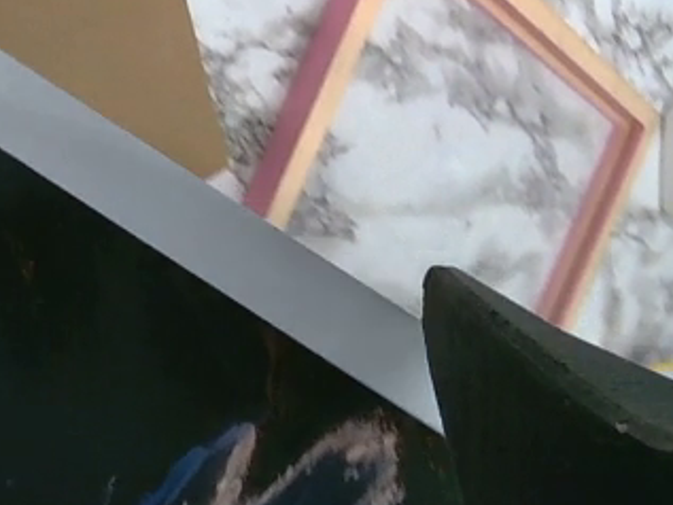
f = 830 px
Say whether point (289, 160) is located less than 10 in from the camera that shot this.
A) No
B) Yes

A)

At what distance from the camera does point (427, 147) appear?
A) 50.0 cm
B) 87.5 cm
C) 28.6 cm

A)

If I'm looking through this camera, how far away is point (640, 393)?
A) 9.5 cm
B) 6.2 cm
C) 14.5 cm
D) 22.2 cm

A)

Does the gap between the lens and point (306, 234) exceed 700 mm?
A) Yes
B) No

B)

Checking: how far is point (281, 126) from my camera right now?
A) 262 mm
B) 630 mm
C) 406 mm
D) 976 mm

C)

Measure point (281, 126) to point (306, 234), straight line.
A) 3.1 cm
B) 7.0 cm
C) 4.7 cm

B)

